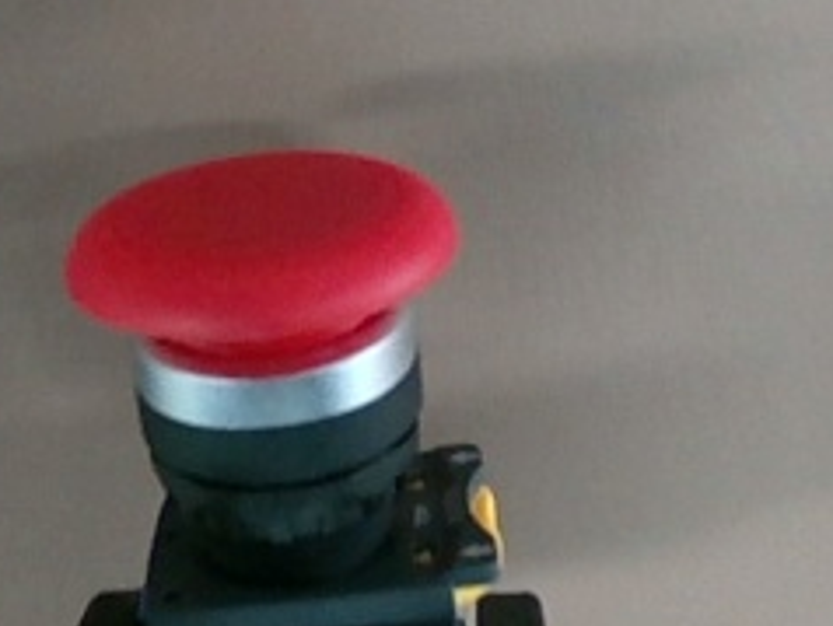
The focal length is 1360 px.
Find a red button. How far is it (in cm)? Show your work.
Location: (260, 267)
Endpoints: (68, 264), (449, 264)
Size in the image = 449 − 68 = 381 px
Physical size ≈ 3.8 cm
Depth = focal length × physical size / size in the image = 1360 × 3.8 / 381 = 13.6 cm
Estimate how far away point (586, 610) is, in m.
0.21
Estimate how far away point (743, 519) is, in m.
0.20
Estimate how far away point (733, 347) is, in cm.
19.2
